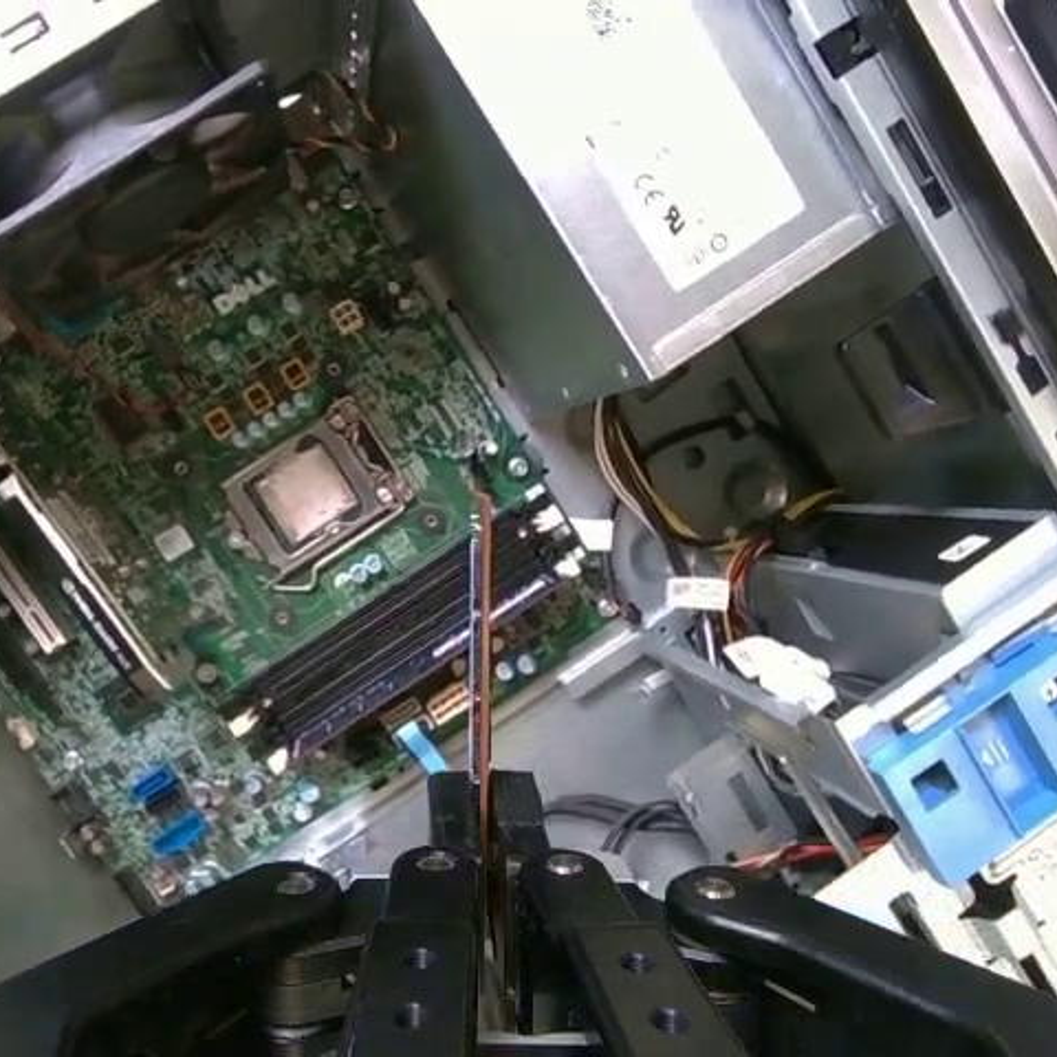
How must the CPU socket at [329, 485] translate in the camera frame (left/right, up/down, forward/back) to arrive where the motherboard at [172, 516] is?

6.5 cm left, 1.3 cm down, 0.1 cm forward

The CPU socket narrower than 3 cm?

No

